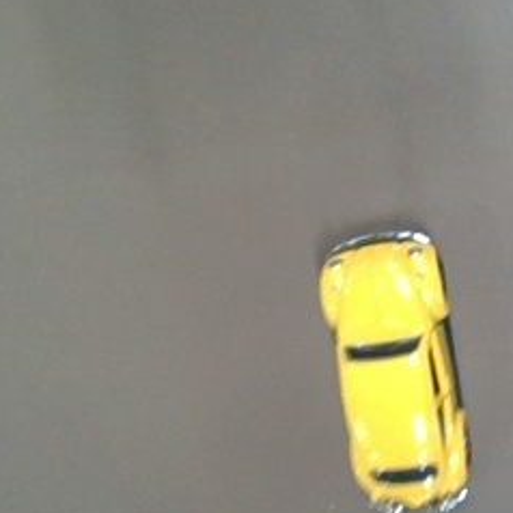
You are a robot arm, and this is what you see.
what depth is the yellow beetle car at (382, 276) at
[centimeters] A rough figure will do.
31
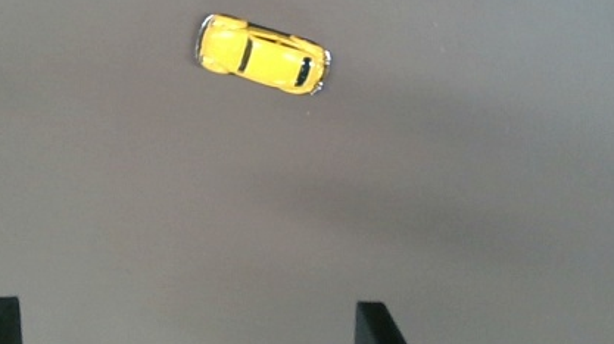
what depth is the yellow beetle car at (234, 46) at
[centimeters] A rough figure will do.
47
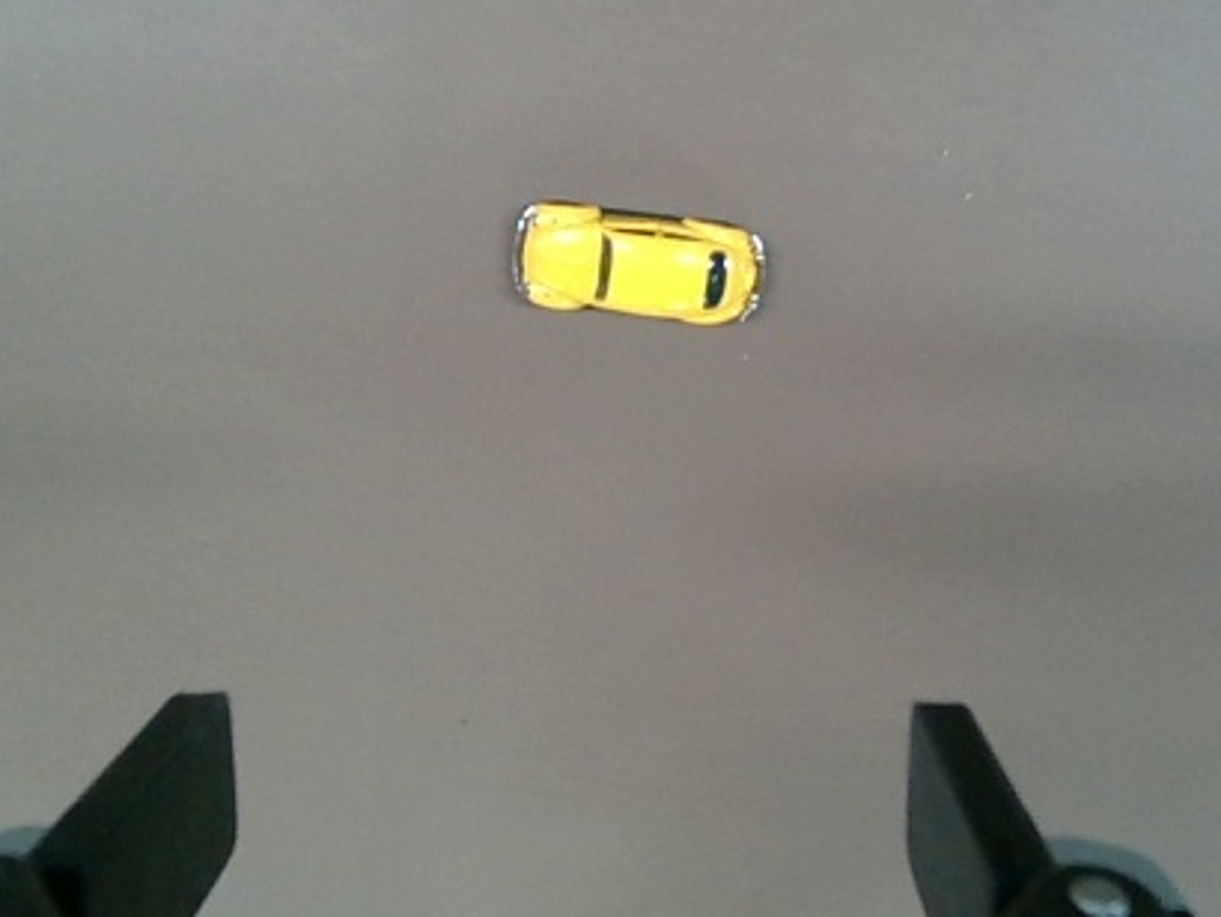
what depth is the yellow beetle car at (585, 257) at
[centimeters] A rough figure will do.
51
